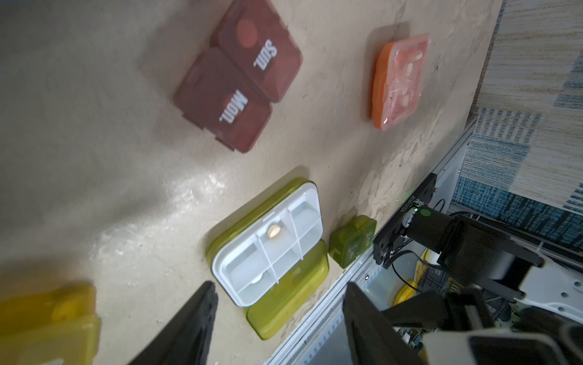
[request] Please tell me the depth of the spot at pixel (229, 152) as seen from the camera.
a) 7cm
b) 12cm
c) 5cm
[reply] b) 12cm
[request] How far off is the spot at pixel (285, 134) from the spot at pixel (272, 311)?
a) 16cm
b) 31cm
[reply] a) 16cm
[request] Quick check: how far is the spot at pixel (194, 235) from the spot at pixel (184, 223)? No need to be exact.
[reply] 1cm.
